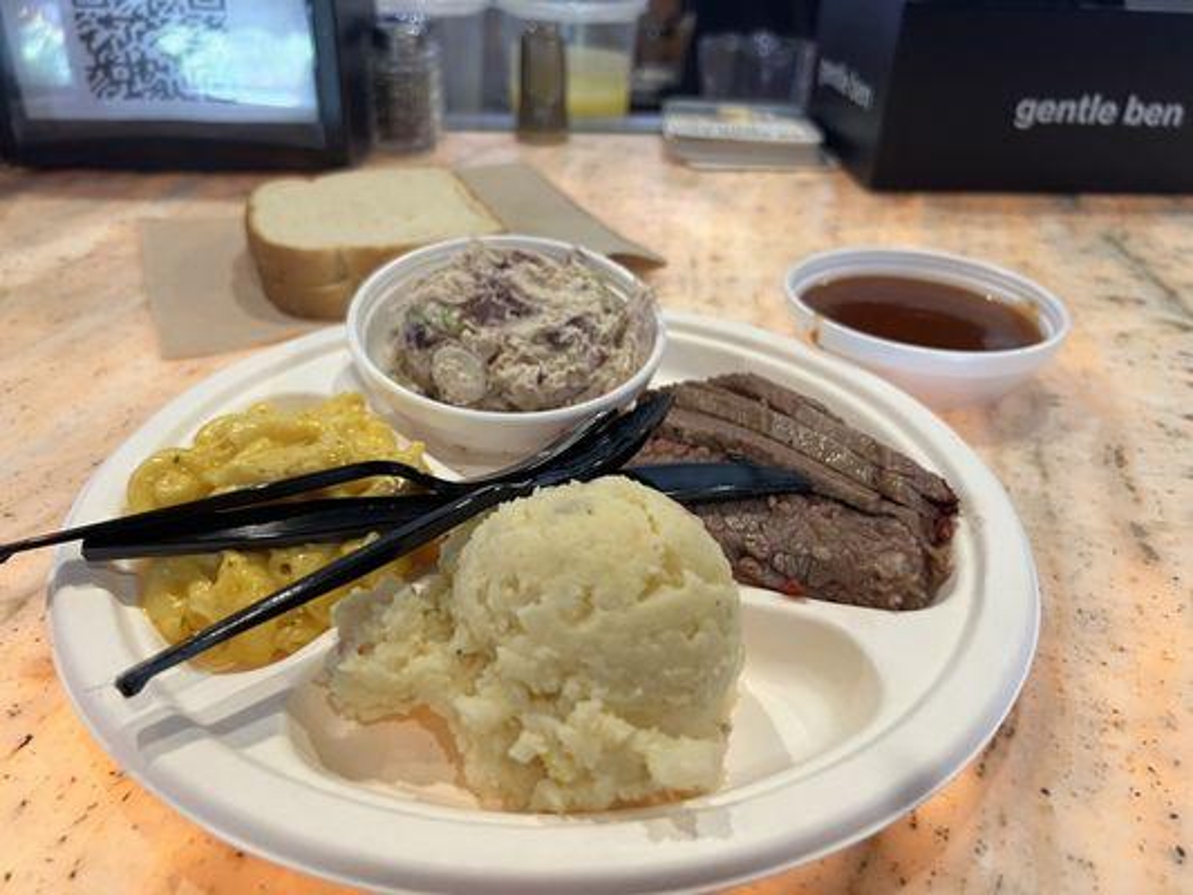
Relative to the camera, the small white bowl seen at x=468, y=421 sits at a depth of 0.42 metres.
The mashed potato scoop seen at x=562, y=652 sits 0.32 metres from the camera.
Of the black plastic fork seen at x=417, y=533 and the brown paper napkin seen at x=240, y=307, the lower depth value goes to the black plastic fork.
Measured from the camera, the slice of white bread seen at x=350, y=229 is 0.54 metres away.
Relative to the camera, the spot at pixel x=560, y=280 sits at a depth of 0.45 metres.
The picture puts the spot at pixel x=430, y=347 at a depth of 0.43 metres.
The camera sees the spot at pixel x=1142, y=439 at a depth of 0.47 metres.
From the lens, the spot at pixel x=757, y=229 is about 0.63 metres away.
